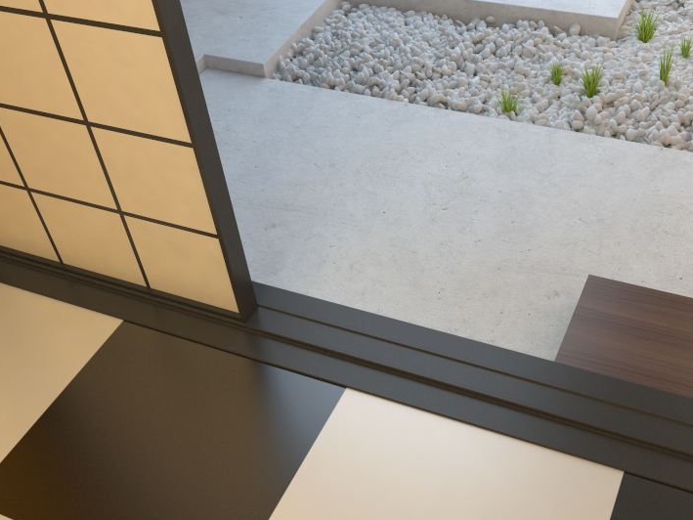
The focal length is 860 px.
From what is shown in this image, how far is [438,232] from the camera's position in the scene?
2648mm

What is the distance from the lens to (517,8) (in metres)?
3.55

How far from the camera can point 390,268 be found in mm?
2550

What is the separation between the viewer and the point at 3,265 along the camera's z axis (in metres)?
2.53

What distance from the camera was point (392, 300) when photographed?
2449 mm

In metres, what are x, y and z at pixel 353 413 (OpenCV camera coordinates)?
(0.02, 0.36, 2.00)

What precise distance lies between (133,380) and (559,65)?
77.4 inches

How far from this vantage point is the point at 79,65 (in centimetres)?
189

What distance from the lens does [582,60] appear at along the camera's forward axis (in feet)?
10.9

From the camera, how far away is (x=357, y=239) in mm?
2661

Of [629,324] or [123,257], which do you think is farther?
[123,257]

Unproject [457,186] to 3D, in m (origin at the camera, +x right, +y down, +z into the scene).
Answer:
(0.36, -0.24, 2.80)

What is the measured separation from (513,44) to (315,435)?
2.09 m

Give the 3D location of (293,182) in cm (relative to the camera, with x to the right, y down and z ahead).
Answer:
(-18, -26, 291)

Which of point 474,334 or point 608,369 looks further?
point 474,334

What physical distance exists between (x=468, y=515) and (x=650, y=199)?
133cm

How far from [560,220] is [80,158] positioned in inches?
54.9

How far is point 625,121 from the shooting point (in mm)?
3016

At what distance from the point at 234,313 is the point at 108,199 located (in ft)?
1.37

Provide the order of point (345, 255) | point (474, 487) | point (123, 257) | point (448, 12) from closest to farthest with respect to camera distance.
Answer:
point (474, 487) < point (123, 257) < point (345, 255) < point (448, 12)

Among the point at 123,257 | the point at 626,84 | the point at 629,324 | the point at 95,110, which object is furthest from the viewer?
the point at 626,84

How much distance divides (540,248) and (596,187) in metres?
0.35

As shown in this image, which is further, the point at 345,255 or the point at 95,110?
the point at 345,255
